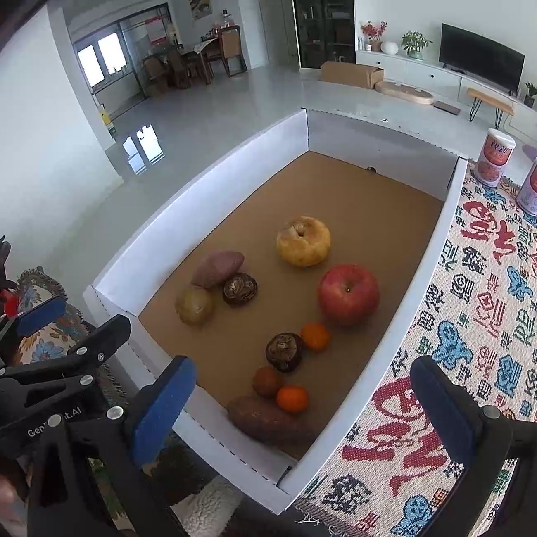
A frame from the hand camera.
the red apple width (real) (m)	0.062
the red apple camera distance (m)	0.245
